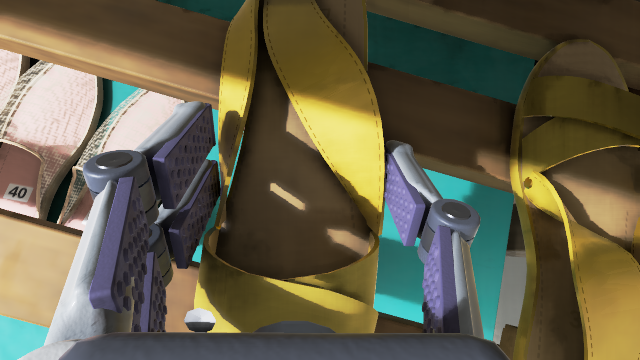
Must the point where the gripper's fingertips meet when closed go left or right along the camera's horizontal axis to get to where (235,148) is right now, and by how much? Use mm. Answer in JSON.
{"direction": "left", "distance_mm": 26}

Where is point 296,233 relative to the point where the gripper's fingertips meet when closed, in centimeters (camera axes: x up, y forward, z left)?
(-2.8, 1.8, 0.2)

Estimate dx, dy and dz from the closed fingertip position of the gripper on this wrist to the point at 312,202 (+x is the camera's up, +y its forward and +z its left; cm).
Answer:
(-1.3, 1.9, -0.5)

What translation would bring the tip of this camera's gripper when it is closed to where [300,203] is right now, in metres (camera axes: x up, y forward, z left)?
(-0.014, 0.018, 0.000)

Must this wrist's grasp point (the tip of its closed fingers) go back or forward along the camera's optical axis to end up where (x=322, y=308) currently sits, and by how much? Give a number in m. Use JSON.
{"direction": "back", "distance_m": 0.023}

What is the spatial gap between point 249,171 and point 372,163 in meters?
0.06

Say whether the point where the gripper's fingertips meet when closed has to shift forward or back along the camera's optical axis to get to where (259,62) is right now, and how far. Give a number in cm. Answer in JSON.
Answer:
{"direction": "forward", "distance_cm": 2.1}

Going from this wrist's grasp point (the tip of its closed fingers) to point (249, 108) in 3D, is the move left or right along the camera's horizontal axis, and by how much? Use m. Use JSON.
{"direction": "left", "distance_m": 0.024}

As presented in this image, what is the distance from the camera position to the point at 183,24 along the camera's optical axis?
19.4 centimetres

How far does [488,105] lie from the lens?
0.652 ft

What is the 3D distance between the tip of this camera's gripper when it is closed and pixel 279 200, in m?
0.02

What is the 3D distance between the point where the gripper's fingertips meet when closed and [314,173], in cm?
2.0

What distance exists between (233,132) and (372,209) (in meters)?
0.07

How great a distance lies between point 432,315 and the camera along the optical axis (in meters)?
0.08

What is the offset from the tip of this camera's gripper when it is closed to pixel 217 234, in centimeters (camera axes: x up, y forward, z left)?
(-2.8, 1.4, 3.7)

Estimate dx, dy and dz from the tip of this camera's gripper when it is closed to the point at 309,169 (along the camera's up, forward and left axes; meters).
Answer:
(0.002, 0.018, -0.004)

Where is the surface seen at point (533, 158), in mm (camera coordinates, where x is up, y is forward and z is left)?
(12, 176, -115)

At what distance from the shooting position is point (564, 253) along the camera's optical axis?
6.67 inches

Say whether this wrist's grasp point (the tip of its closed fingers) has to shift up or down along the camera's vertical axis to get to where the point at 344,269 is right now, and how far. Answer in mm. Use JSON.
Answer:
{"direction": "down", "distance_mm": 34}

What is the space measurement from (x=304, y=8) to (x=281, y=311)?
12.8 cm
